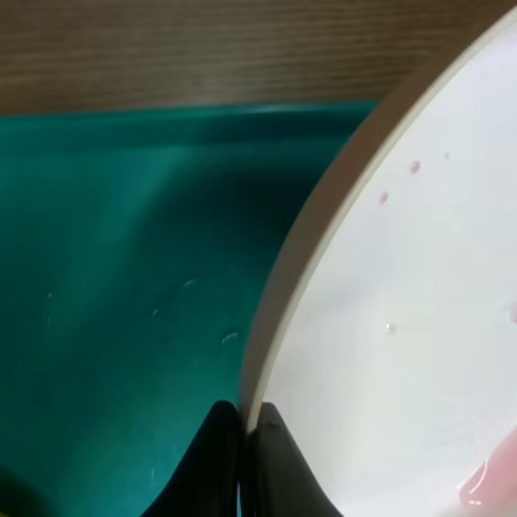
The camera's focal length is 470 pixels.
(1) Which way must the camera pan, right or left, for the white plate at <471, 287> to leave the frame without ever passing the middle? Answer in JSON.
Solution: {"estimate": "left"}
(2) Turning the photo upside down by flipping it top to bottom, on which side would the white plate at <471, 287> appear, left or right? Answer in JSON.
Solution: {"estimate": "right"}
